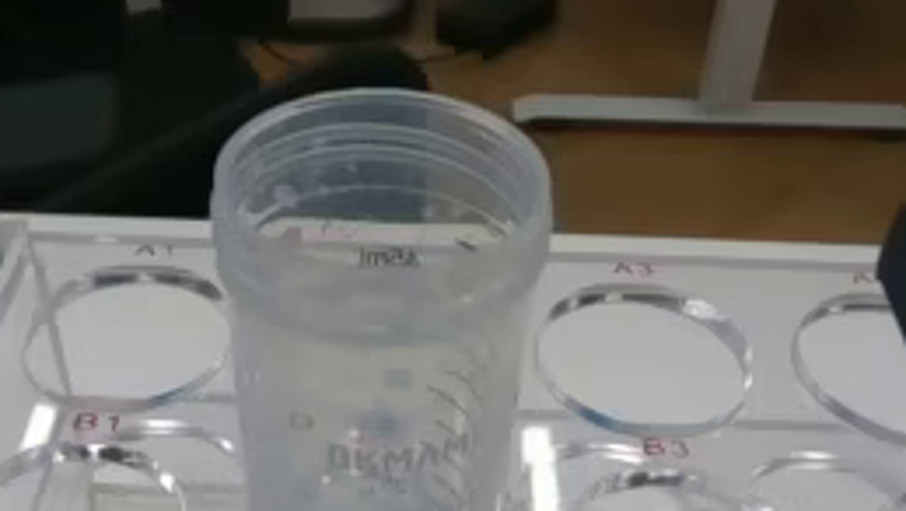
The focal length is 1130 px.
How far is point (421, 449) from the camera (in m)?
0.103
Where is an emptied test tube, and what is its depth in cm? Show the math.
Position in the image: (383, 183)
Opposite edges: (246, 458), (512, 458)
Span in the image = 512 - 246 = 266 px
Actual span ≈ 2.6 cm
Depth = focal length × actual span / span in the image = 1130 × 2.6 / 266 = 11.0 cm
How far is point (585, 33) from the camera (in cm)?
186.9
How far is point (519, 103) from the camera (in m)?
1.650
